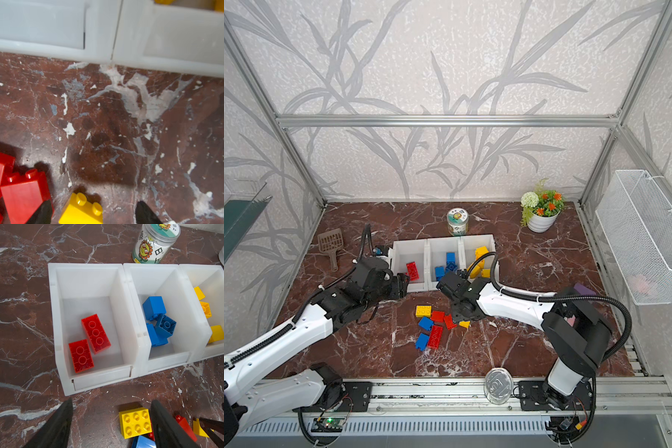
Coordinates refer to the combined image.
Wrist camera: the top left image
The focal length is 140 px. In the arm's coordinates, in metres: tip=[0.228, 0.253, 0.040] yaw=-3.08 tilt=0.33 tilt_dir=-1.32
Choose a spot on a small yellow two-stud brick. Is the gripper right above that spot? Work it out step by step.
Small yellow two-stud brick: at (81, 217)
Spot straight below the gripper: (92, 181)
Offset right in the image: about -0.008 m
Offset up in the image: about -0.021 m
Image right, in the arm's axes = (cos(yaw), sin(yaw)) = (cos(-3.08), sin(-3.08)) = (-0.998, -0.062)
Image up, in the arm's axes = (-sin(yaw), cos(yaw)) = (0.062, -0.998)
Move = offset right * image right + offset up * image up = -0.008 * (-0.998, -0.062) + (-0.021) * (0.062, -0.998) = (0.007, 0.021) m
Goal = tip + move = (0.228, 0.253) + (0.007, 0.021) = (0.235, 0.274) m
Distance to move = sqrt(0.007^2 + 0.021^2) = 0.022 m
Lined up (within 0.02 m)? 0.022 >= 0.02, so no
